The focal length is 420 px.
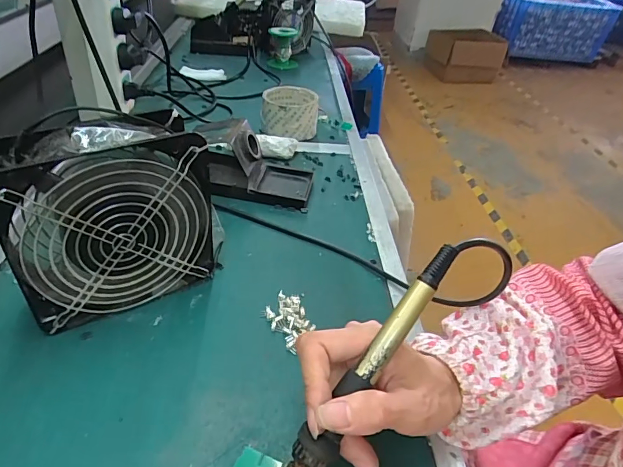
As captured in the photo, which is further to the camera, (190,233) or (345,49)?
(345,49)

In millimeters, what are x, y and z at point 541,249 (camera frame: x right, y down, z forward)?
(974, 70, 1885)

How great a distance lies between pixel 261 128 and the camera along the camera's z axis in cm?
64.5

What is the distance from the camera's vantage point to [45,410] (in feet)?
0.909

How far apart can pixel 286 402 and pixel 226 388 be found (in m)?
0.046

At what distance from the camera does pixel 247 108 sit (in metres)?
0.736

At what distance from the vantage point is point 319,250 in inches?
17.32

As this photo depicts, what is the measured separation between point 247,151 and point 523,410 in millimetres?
353

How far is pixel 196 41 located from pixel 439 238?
4.074 ft

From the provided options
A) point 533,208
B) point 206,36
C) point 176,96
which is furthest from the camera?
point 533,208

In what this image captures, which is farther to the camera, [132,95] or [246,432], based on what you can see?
[132,95]

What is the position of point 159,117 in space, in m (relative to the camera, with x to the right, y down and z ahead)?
(-0.122, -0.093, 0.325)

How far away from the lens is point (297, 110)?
1.965 ft

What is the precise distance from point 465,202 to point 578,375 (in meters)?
1.836

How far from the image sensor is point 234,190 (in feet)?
1.618

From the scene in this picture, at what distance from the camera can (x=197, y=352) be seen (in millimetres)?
327

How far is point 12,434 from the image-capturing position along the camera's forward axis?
26.2 centimetres

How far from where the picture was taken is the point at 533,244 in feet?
6.164

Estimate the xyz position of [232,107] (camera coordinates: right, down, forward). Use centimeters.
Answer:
(-14.0, -22.2, 72.8)

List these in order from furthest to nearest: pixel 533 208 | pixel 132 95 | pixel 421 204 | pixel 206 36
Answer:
pixel 533 208 → pixel 421 204 → pixel 206 36 → pixel 132 95

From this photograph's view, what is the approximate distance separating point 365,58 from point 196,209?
188.9cm

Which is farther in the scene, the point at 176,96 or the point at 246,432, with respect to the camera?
the point at 176,96

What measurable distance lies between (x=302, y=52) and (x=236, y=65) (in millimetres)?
170
